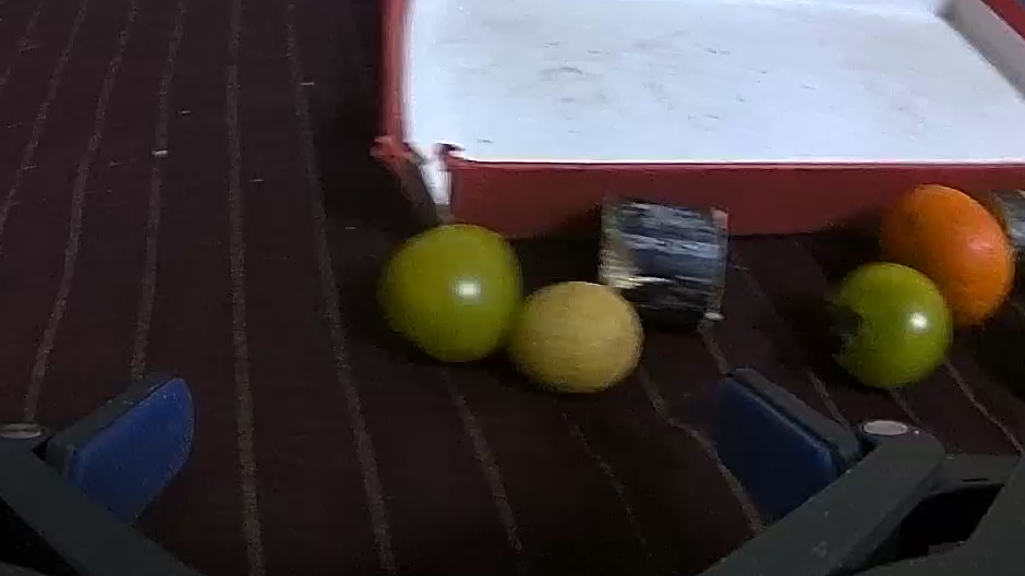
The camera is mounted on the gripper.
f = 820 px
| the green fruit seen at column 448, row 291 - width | 3.2 cm. |
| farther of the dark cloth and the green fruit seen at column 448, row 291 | The dark cloth. |
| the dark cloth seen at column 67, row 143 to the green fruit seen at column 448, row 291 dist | 16.0 cm. |
